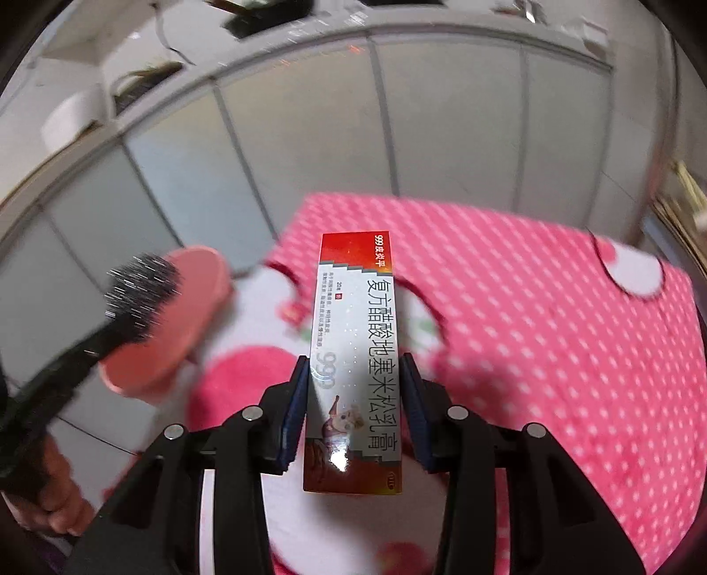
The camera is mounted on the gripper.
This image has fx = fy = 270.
Tell which is farther away: the spot at <311, 446> or the spot at <488, 89>.
The spot at <488, 89> is further.

Give the depth of the spot at <166, 241> relative to the camera.
Approximately 77.2 cm.

Camera-to-spot at <203, 348> range?
I'd say 21.0 cm.

Depth-wise, which is further back, the spot at <397, 142> or the spot at <440, 201>?
The spot at <440, 201> is further.

Estimate the distance between the camera and the spot at <389, 137>.
Roughly 61.0 cm.

Distance between the spot at <166, 241> and the spot at <203, 348> please
That's roughly 79.8 cm.

What is the direct line distance between the spot at <488, 89> and the spot at <440, 201>?
About 37.0 cm.

